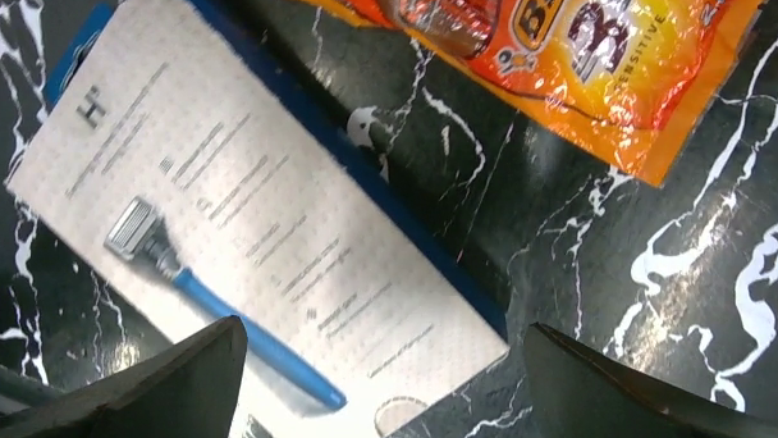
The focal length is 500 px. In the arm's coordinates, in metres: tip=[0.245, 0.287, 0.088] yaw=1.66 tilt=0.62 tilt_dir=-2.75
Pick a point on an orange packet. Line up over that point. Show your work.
Orange packet: pixel (614, 50)
Going straight down, the gripper lands at: (403, 292)
Error right in the image ≈ 0.067 m
Error up in the image ≈ 0.082 m
Image right, in the arm's axes = (cos(yaw), sin(yaw)) = (cos(1.66), sin(1.66)) = (-0.089, 0.996)
Image up, in the arm's axes = (-sin(yaw), cos(yaw)) = (-0.996, -0.089)
Move = error right × image right + error up × image up = 0.067 × (-0.089, 0.996) + 0.082 × (-0.996, -0.089) = (-0.088, 0.059) m
Target = tip + move = (0.245, 0.287) + (-0.088, 0.059) = (0.157, 0.346) m
Length of the move = √((-0.088)² + 0.059²) = 0.106 m
Lined up to begin with (within 0.02 m)? 0.106 ≥ 0.02, so no
